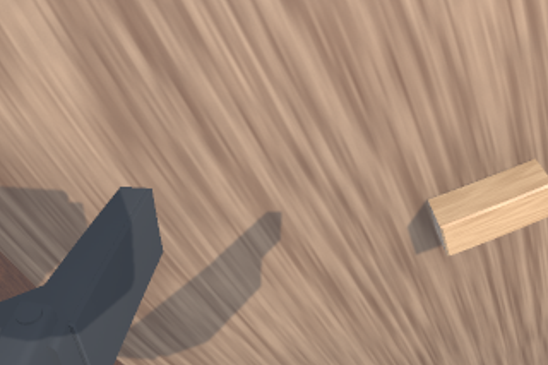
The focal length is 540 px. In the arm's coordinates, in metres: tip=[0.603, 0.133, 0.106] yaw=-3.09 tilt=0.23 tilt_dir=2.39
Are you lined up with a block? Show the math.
Block: pixel (492, 206)
Where the gripper would land: (306, 3)
Error right in the image ≈ 0.097 m
Error up in the image ≈ -0.112 m
Image right, in the arm's axes = (cos(yaw), sin(yaw)) = (cos(-3.09), sin(-3.09)) = (-0.999, -0.052)
Image up, in the arm's axes = (-sin(yaw), cos(yaw)) = (0.052, -0.999)
Move = error right · image right + error up · image up = 0.097 · (-0.999, -0.052) + (-0.112) · (0.052, -0.999) = (-0.103, 0.107) m
Target = tip + move = (0.603, 0.133) + (-0.103, 0.107) = (0.500, 0.240) m
Length of the move = √((-0.103)² + 0.107²) = 0.149 m
Lined up (within 0.02 m)? 0.149 ≥ 0.02, so no
